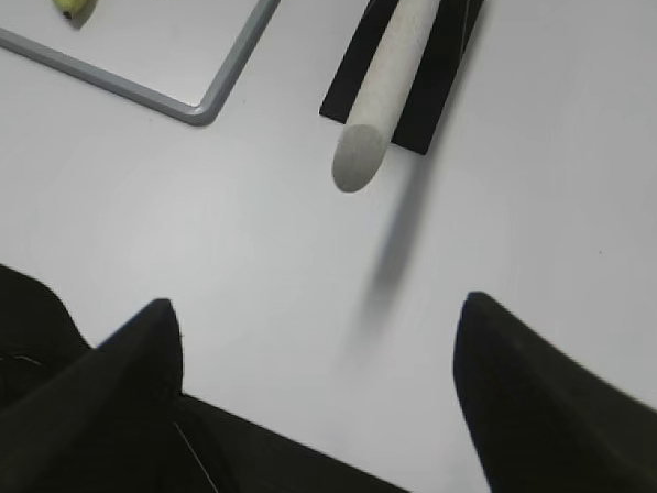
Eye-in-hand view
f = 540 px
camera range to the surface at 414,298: 33.0 cm
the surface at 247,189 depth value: 34.0 cm
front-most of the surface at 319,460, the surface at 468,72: The surface at 319,460
